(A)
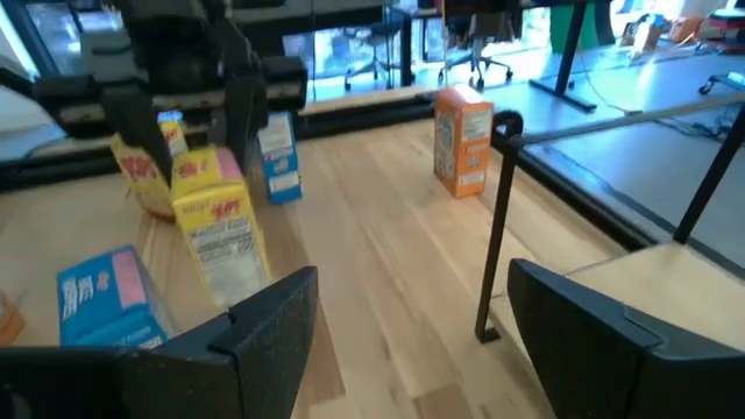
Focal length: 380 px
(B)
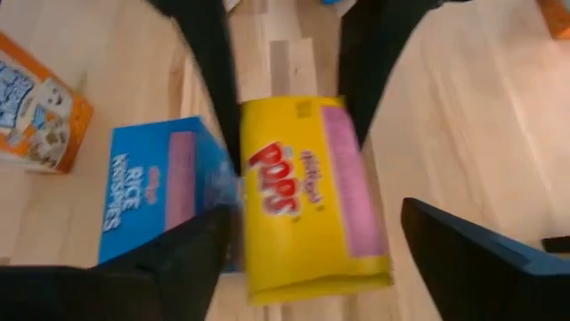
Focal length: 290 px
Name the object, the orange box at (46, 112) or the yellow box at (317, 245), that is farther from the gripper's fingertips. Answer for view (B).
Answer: The orange box.
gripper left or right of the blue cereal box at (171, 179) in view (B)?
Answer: Right.
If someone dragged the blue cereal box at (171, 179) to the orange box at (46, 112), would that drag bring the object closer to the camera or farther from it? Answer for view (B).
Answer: Farther.
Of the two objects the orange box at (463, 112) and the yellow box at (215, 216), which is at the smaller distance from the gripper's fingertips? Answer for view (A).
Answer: The yellow box.
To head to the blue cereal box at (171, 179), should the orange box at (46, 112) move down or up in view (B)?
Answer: Down.
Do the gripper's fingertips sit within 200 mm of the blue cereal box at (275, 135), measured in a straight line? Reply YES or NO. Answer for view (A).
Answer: NO.
